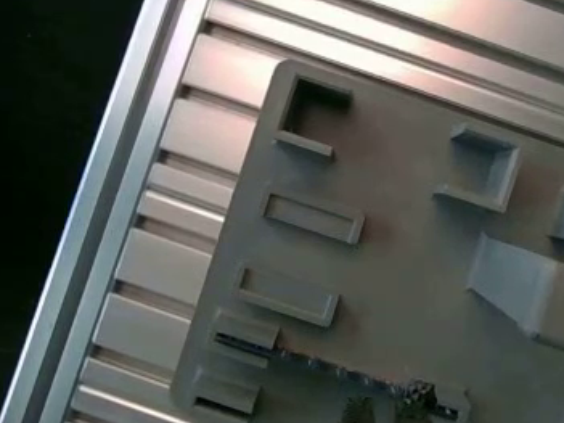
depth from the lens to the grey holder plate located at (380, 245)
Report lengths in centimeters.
~35.8 cm
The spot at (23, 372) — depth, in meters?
~0.388 m
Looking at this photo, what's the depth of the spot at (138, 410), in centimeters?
~38.2 cm
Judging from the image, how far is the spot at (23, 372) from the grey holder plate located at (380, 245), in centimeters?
~21.9 cm
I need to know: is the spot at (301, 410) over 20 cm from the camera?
Yes
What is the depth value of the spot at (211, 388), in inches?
~13.9 in
